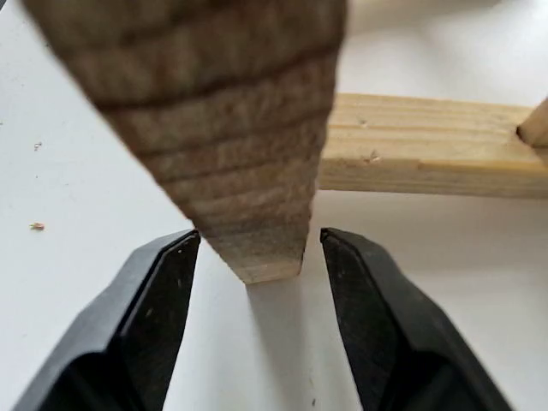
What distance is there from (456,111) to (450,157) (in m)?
0.027

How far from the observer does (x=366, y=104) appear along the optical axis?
0.335 feet

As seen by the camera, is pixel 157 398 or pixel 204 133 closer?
pixel 204 133

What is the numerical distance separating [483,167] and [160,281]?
11.4cm

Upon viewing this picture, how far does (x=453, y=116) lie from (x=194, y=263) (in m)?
0.115

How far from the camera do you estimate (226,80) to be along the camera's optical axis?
1.22 inches

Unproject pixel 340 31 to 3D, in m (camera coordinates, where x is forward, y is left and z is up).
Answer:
(0.029, -0.008, 0.021)

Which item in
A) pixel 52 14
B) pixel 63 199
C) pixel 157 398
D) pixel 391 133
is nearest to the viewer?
pixel 52 14

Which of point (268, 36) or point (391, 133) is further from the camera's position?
point (391, 133)

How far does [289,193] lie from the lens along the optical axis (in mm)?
54

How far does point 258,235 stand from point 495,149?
9.7 cm

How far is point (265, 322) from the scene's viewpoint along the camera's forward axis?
0.345 ft

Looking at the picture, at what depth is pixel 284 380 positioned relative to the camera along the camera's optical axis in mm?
96

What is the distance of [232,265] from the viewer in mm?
87

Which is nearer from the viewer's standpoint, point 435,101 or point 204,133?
point 204,133

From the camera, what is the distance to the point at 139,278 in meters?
0.063

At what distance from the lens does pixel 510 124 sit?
0.104 meters

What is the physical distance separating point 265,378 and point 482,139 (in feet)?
0.399

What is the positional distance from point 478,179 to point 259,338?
10.4 cm

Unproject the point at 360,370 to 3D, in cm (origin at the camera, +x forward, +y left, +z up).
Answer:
(6.9, -2.5, -4.0)

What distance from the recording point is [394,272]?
0.209 feet

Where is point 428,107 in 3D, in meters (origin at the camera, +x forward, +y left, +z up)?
(0.104, -0.064, 0.045)

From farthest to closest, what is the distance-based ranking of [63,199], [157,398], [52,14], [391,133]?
[63,199] > [391,133] > [157,398] > [52,14]
